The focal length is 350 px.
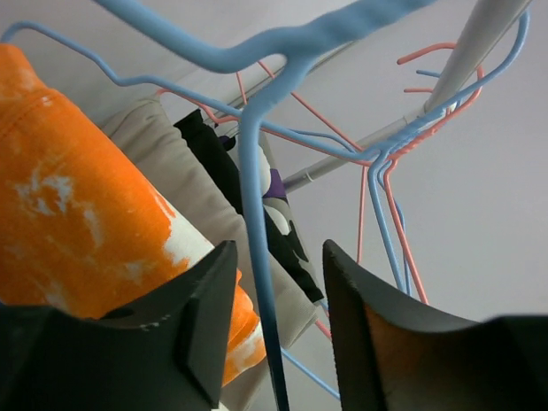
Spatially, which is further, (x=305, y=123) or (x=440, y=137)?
(x=305, y=123)

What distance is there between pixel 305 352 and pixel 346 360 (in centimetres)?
68.0

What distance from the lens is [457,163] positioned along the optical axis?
0.590m

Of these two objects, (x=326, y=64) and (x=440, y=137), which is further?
(x=326, y=64)

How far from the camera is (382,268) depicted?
2.096 feet

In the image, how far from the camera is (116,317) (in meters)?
0.070

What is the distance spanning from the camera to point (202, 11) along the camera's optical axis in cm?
36.5

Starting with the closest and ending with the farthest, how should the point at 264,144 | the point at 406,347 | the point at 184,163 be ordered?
the point at 406,347 < the point at 184,163 < the point at 264,144

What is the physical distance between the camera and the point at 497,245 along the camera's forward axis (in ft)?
1.883

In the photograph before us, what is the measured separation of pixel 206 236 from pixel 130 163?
3.59 inches

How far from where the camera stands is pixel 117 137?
1.015 ft

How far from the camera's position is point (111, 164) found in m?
0.206

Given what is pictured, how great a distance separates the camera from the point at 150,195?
209mm

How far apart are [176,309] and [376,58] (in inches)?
26.87

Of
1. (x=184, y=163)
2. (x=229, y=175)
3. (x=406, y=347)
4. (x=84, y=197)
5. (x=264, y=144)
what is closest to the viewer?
(x=406, y=347)

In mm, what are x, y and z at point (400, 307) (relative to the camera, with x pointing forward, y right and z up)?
(77, 28, -23)

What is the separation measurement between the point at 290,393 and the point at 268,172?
21.23 inches

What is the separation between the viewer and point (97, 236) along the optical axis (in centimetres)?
19.8

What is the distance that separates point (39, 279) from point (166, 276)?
8.0 cm

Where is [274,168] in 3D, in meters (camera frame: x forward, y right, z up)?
(0.458, 0.000, 0.049)

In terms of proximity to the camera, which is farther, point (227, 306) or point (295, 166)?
point (295, 166)

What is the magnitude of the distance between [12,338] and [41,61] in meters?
0.366

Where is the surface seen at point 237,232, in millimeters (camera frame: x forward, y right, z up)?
(285, -30, -22)
